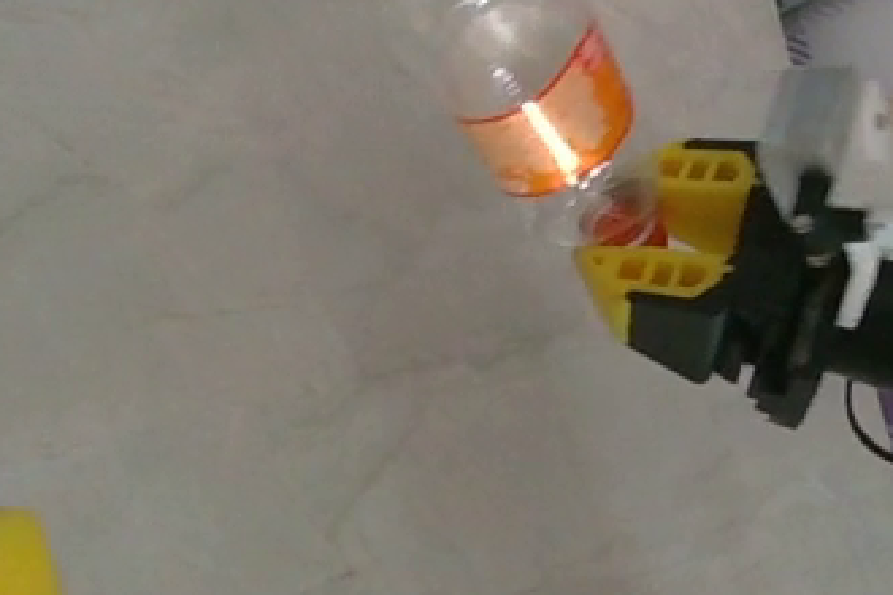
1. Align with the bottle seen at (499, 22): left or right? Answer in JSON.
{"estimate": "left"}
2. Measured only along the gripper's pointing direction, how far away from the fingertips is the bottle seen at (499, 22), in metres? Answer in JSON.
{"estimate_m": 0.258}
